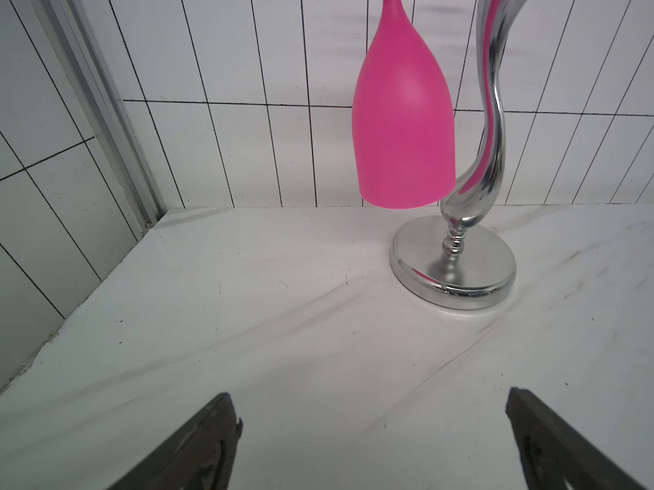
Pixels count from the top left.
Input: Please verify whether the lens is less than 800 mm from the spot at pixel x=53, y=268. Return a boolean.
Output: True
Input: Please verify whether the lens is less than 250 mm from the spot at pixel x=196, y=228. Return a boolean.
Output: False
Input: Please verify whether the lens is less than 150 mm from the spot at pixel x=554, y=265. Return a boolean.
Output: False
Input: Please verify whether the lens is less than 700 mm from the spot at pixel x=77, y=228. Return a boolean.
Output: True
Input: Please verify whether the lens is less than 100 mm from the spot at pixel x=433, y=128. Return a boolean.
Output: False
